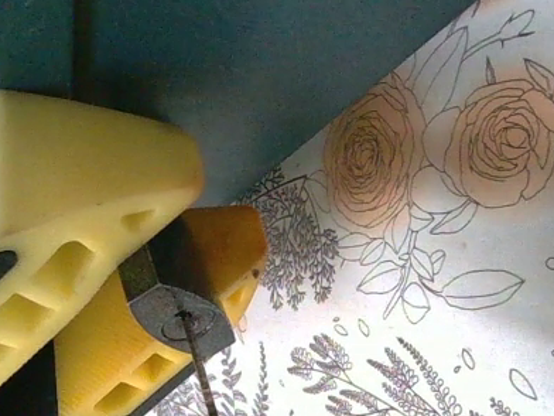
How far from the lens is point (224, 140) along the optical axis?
0.406ft

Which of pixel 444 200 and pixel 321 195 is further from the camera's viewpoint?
pixel 321 195

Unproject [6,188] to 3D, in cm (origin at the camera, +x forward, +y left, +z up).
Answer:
(8.3, 4.2, 0.3)

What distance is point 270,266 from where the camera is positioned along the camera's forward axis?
0.644 ft

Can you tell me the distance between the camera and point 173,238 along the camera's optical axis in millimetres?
102

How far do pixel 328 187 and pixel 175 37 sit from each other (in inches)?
3.59

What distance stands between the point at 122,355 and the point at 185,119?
0.171 feet

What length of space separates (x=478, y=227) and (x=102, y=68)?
83mm

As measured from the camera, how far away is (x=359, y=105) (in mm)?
158

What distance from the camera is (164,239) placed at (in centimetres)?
10.0

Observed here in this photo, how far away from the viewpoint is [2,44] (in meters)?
0.081

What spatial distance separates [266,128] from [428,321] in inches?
2.34

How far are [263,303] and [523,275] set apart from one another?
10.4 cm

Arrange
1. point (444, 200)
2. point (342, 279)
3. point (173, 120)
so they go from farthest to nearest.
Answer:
point (342, 279), point (444, 200), point (173, 120)

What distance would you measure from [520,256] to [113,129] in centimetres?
8.2

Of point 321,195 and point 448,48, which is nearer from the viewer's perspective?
point 448,48

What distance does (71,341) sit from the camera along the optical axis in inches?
4.67

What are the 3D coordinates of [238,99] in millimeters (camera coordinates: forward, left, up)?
(107, 8, 21)

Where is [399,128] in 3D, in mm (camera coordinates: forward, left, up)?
(144, -30, 20)

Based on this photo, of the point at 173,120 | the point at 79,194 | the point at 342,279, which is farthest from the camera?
the point at 342,279

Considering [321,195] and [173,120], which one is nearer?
[173,120]

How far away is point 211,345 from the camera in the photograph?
11.0 centimetres

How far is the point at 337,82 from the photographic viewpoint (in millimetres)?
105
